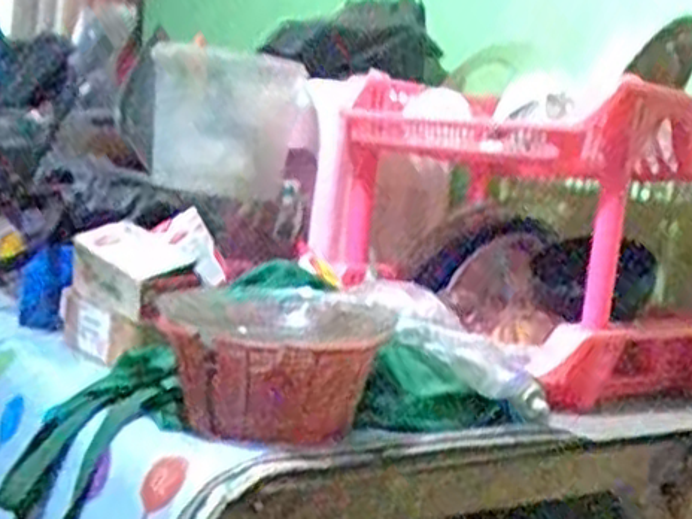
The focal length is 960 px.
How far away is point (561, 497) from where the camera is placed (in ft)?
3.31

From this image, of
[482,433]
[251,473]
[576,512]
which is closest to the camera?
[251,473]

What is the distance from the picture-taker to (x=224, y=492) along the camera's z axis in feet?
2.40

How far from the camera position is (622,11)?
1577 millimetres

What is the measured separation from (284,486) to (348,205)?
1.987ft

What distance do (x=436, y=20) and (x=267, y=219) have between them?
0.63 meters

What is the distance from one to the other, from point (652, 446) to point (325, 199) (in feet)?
1.78

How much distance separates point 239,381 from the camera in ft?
2.58

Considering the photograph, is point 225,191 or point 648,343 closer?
point 648,343

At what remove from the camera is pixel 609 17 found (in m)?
1.59

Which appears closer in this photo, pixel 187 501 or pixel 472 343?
pixel 187 501

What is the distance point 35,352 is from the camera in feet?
3.69

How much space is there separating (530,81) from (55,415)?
0.67 metres

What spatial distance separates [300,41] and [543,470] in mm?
659

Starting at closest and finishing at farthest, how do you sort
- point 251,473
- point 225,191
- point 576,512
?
point 251,473 < point 576,512 < point 225,191

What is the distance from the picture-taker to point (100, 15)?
185.6cm

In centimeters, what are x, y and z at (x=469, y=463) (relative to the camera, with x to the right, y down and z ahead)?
(11.6, 19.2, 89.8)

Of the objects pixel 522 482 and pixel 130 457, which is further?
pixel 522 482

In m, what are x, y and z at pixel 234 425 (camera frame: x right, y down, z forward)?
(-0.094, 0.140, 0.811)

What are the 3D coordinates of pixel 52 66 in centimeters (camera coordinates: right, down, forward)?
(-60.3, -39.8, 199.2)

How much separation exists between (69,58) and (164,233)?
993 millimetres

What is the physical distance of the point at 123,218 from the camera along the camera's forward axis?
3.920 feet

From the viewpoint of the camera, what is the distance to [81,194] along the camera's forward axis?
1166 millimetres
